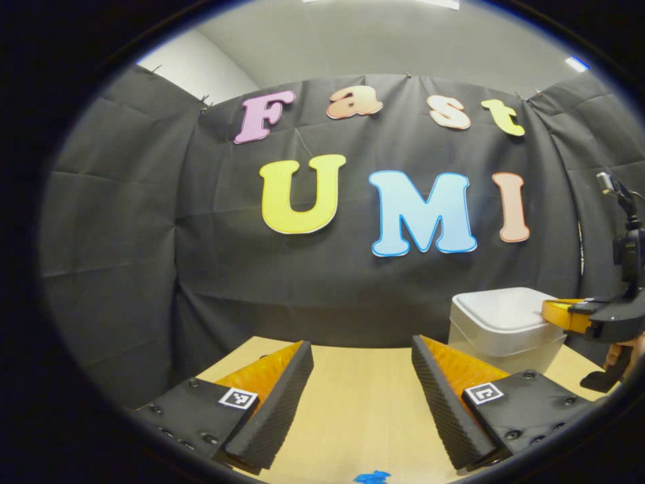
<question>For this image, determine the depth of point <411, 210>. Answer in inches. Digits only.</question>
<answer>27.2</answer>
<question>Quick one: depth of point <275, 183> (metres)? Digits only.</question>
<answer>0.819</answer>
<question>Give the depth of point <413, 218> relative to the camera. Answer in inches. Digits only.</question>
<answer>27.1</answer>
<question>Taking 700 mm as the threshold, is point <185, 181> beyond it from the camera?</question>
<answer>Yes.</answer>
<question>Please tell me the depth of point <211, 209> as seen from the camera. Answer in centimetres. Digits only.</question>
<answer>90.2</answer>
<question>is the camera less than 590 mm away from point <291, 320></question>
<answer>No.</answer>
